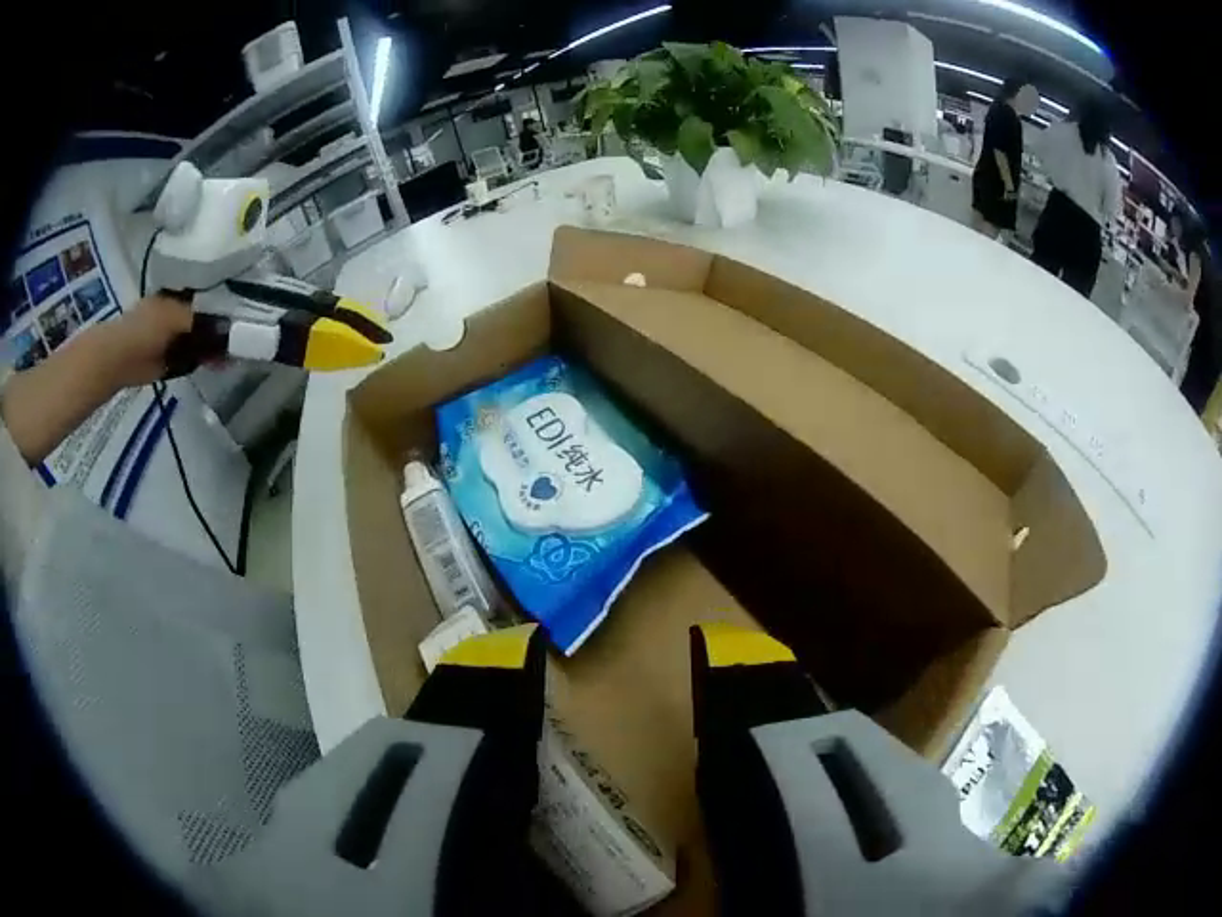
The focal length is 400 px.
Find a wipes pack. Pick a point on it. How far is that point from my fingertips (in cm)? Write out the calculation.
Where the fingertips would meet: at (645, 616), depth ≈ 12.8 cm
Wipes pack: at (562, 488), depth ≈ 20.6 cm
Forward = object depth − fingertip depth = 20.6 − 12.8 = 7.8 cm
Right of the fingertips ≈ -3.7 cm
Down from the fingertips ≈ -3.7 cm
Total distance = √(forward² + right² + down²) = √(7.8² + (-3.7)² + (-3.7)²) = 9.4 cm
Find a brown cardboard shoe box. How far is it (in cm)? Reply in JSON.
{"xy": [892, 526], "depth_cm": 9.9}
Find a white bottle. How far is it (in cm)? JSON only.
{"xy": [455, 574], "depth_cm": 17.7}
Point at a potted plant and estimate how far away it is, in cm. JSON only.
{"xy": [722, 115], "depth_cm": 35.8}
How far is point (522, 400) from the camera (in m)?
0.262
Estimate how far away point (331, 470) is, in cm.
30.5
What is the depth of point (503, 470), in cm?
22.2
